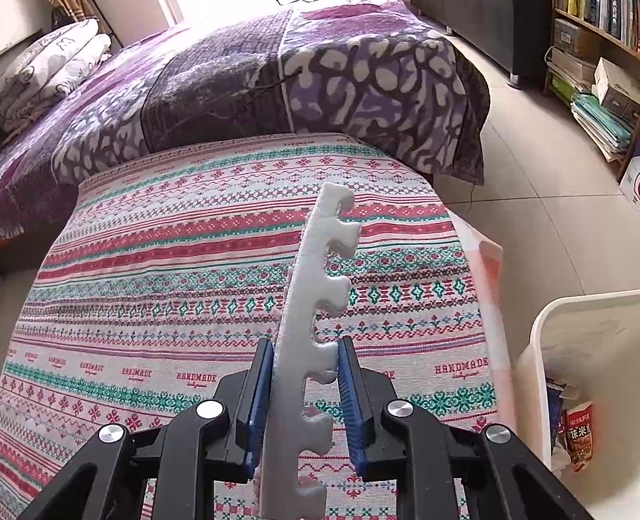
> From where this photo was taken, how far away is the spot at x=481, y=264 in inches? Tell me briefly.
About 10.3 in.
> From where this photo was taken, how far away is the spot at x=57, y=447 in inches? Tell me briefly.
About 8.4 in.
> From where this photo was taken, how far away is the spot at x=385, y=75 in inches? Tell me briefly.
About 16.3 in.
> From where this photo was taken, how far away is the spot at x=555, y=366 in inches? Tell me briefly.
About 12.6 in.
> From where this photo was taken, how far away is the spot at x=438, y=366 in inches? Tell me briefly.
About 8.6 in.
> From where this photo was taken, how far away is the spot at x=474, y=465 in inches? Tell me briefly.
About 2.5 in.
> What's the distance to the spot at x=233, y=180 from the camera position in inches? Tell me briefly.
Somewhere near 15.1 in.
